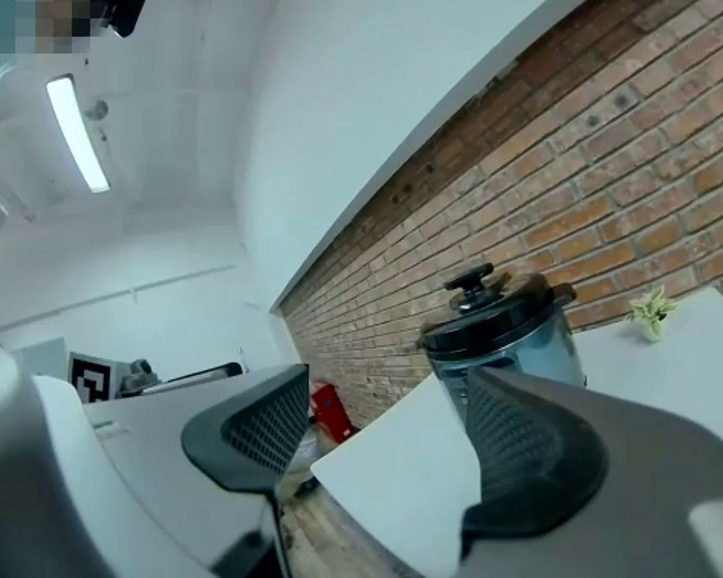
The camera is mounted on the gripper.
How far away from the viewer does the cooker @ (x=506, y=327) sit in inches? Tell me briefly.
Around 11 inches.
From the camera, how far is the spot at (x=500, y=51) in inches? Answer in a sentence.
It's 11 inches away.
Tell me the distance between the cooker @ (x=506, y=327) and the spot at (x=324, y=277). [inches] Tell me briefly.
52 inches
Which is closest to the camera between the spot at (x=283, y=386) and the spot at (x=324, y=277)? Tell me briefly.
The spot at (x=283, y=386), I think.
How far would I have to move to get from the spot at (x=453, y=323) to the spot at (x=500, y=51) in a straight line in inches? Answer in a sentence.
The distance is about 23 inches.
